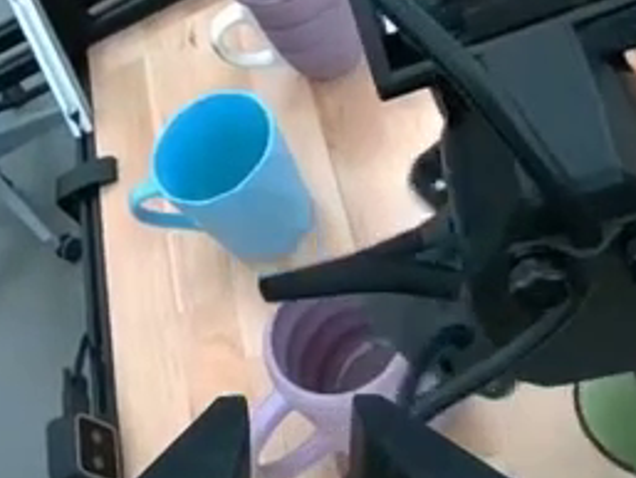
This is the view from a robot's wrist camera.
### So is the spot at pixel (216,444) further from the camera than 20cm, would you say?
No

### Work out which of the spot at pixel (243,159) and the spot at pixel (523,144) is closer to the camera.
The spot at pixel (523,144)

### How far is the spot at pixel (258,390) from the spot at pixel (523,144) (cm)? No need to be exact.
38cm

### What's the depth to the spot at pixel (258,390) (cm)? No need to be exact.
53cm

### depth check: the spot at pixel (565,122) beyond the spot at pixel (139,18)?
No

